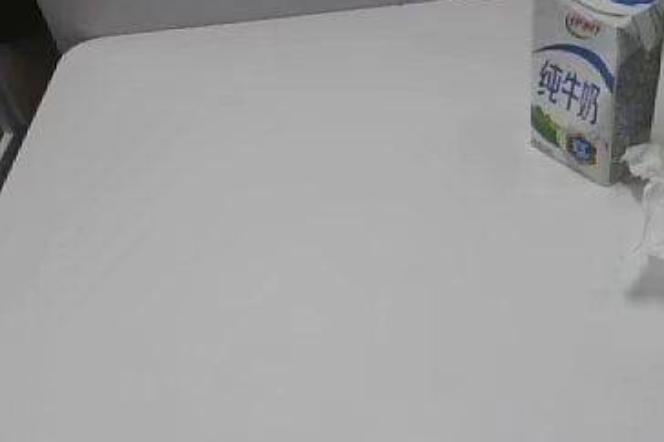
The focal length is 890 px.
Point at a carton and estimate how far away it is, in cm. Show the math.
Position in the image: (597, 21)
Opposite edges: (531, 67), (658, 78)
Apparent size = sqrt((658 - 531)**2 + (78 - 67)**2) = 127 px
Physical size ~ 7.2 cm
Distance from the camera = focal length * physical size / apparent size = 890 * 7.2 / 127 = 50.5 cm
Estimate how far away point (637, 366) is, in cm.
44.0
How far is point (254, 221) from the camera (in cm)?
53.9
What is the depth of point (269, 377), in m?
0.456
